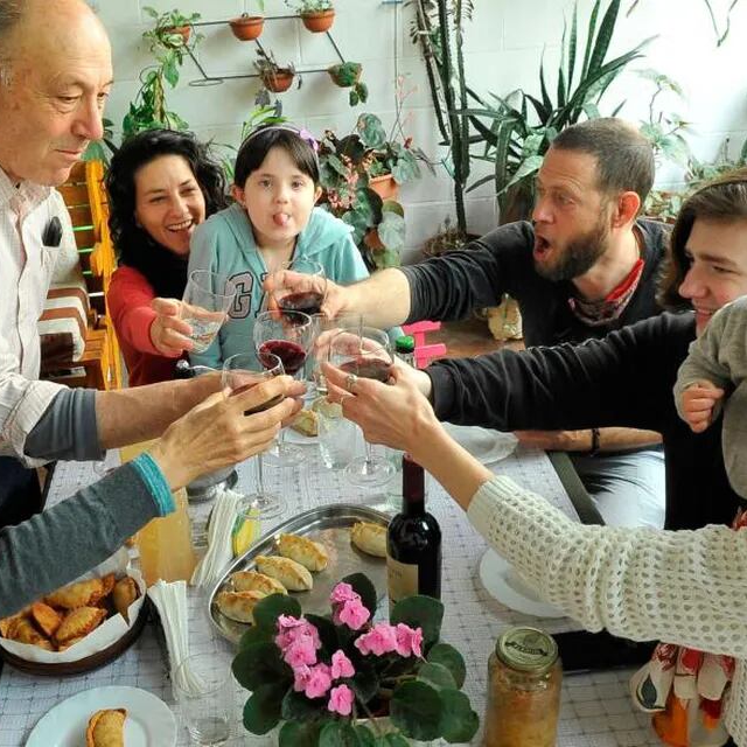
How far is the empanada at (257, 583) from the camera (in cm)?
128.6
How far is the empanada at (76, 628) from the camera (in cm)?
123.6
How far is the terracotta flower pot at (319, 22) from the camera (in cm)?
380.5
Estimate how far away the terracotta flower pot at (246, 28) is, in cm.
378.7
